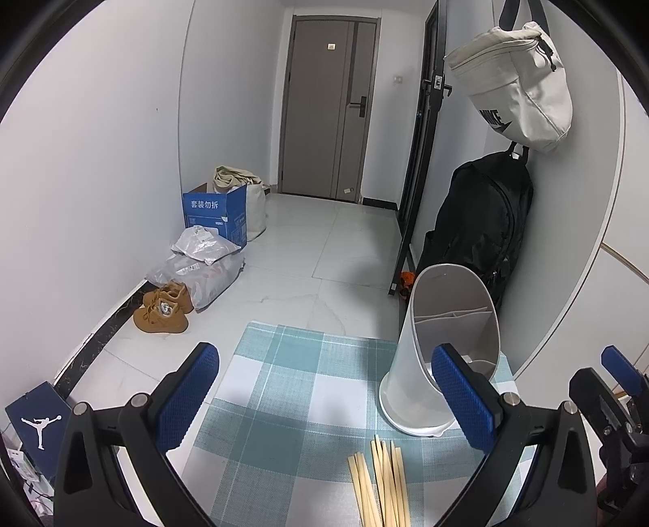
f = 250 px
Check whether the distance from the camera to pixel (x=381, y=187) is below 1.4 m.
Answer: no
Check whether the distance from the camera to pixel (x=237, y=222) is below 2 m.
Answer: yes
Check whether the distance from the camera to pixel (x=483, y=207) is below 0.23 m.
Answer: no
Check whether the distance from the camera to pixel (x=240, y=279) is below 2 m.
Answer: yes
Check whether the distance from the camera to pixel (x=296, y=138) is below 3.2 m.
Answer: yes
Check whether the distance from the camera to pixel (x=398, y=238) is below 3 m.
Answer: yes
